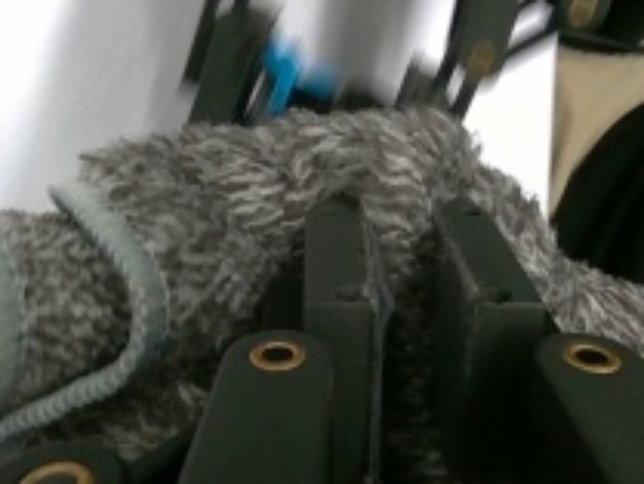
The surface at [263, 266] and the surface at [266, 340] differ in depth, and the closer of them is the surface at [266, 340].
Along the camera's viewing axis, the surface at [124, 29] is 19 cm out.
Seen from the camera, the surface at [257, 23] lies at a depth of 14 cm.
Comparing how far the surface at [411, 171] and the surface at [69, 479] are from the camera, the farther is the surface at [411, 171].
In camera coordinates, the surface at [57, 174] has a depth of 18 cm.
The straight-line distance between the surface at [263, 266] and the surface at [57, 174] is 11 cm.
